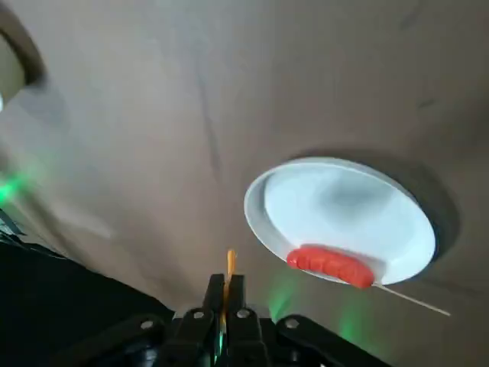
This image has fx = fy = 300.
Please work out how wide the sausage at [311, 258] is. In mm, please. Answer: 27 mm
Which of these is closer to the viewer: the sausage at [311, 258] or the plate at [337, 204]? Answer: the plate
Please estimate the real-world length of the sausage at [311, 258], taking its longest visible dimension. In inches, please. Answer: 3.7 in
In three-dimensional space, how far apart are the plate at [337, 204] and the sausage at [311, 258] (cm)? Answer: 8.4 cm
